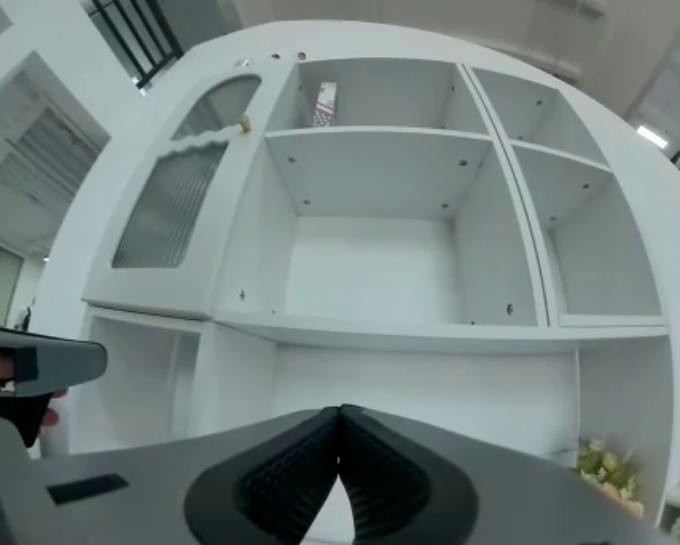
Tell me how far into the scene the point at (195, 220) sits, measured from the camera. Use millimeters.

320

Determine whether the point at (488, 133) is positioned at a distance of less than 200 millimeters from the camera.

No.

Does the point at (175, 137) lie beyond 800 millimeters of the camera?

No.

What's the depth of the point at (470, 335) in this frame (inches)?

9.5

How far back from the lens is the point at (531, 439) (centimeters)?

36.3

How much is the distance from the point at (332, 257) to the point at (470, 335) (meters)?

0.368

